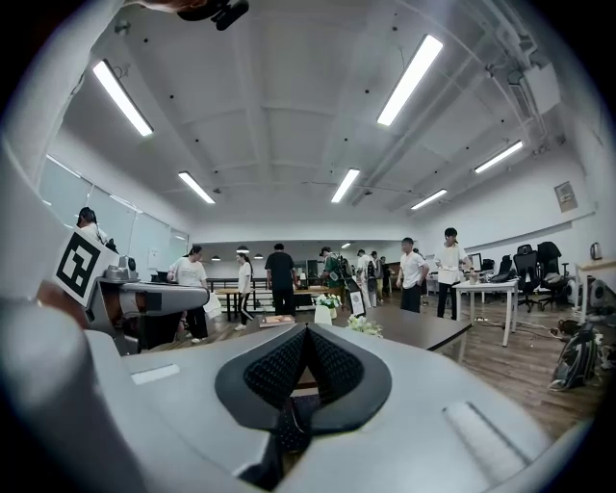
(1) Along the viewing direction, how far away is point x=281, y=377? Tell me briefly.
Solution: Seen from the camera, point x=281, y=377 lies at a depth of 0.07 metres.
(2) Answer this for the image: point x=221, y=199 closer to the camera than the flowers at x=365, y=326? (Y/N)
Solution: N
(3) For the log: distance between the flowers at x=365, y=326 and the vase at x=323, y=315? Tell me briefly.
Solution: From the flowers at x=365, y=326 to the vase at x=323, y=315 it is 0.24 metres.
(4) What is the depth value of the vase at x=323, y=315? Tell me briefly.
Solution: The vase at x=323, y=315 has a depth from the camera of 0.54 metres.
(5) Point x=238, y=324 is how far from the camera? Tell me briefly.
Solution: The estimated depth of point x=238, y=324 from the camera is 2.76 metres.
